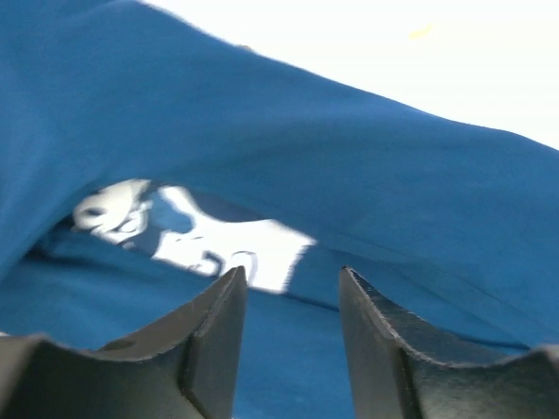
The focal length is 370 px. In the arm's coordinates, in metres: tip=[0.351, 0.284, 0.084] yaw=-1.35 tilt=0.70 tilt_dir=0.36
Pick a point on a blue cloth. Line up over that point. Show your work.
Blue cloth: at (460, 217)
Where the gripper would land: (305, 241)
Gap right in the picture ≈ 0.083 m
Gap up in the picture ≈ 0.017 m
Picture right, in the arm's axes = (cos(yaw), sin(yaw)) = (cos(-1.35), sin(-1.35)) = (0.219, -0.976)
Picture up, in the arm's axes = (-sin(yaw), cos(yaw)) = (0.976, 0.219)
Move = gap right · picture right + gap up · picture up = 0.083 · (0.219, -0.976) + 0.017 · (0.976, 0.219) = (0.035, -0.077) m
Target = tip + move = (0.351, 0.284) + (0.035, -0.077) = (0.386, 0.207) m
Length of the move = √(0.035² + (-0.077)²) = 0.085 m
Lined up already (within 0.02 m)? 0.085 ≥ 0.02, so no
